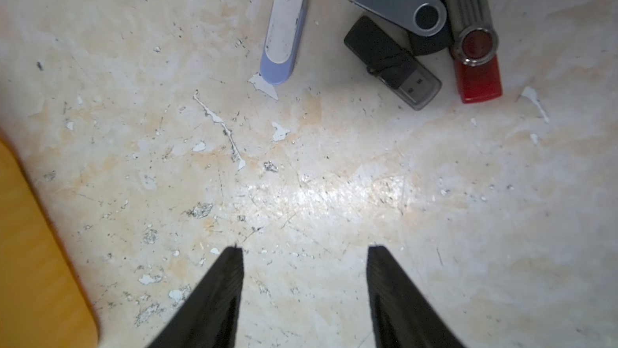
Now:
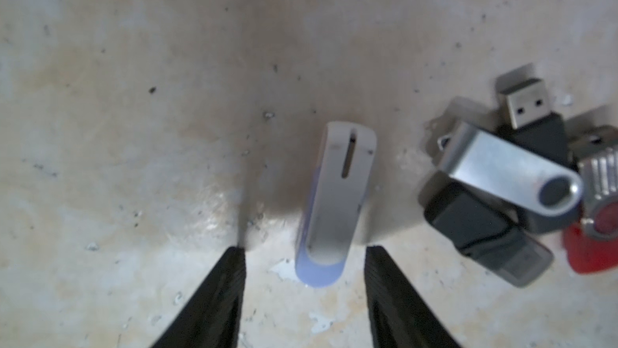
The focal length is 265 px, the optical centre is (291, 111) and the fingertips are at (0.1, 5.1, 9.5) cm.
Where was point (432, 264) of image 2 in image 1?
[357, 92]
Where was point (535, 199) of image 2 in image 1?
[413, 21]
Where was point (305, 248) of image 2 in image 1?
[265, 49]
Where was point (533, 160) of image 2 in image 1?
out of view
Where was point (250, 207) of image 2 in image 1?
[240, 30]
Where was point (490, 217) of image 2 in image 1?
[388, 43]
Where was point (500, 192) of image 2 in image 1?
[389, 16]
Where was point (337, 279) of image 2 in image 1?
[286, 81]
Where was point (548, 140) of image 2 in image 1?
out of view
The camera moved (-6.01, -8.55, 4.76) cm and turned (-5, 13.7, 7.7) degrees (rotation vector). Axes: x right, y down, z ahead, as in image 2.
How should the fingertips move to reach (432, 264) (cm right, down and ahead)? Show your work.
In image 1: (357, 92)
Lens distortion: small
Corrected for the turn = (357, 92) rotated by (5, -13.7, -7.7) degrees = (288, 65)
Shift in y = 65 − 264 = -199 px
Pixels from centre = 65 − 111 = -46 px
Depth = (focal length × move down − pixels from centre × move ahead) / shift = (265 × (-8.55) − (-46) × 4.76) / (-199) = (-2265.75 − (-218.96)) / (-199) = -2046.79 / (-199) = 10.3 cm
Right of the camera ≈ 5.5 cm
Down from the camera ≈ 5.5 cm
From the fingertips = (right, down, depth) − fingertips = (5.5, 5.5, 10.3) − (0.1, 5.1, 9.5) = (5.4, 0.4, 0.8) cm
Between the fingers? no
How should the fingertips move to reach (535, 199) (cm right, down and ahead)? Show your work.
In image 1: (413, 21)
Lens distortion: small
Corrected for the turn = (413, 21) rotated by (5, -13.7, -7.7) degrees = (332, -9)
Shift in y = -9 − 199 = -208 px
Pixels from centre = -9 − 111 = -120 px
Depth = (focal length × move down − pixels from centre × move ahead) / shift = (265 × (-8.55) − (-120) × 4.76) / (-208) = (-2265.75 − (-571.2)) / (-208) = -1694.55 / (-208) = 8.1 cm
Right of the camera ≈ 7.4 cm
Down from the camera ≈ 2.5 cm
From the fingertips = (right, down, depth) − fingertips = (7.4, 2.5, 8.1) − (0.1, 5.1, 9.5) = (7.3, -2.6, -1.4) cm
Between the fingers? no
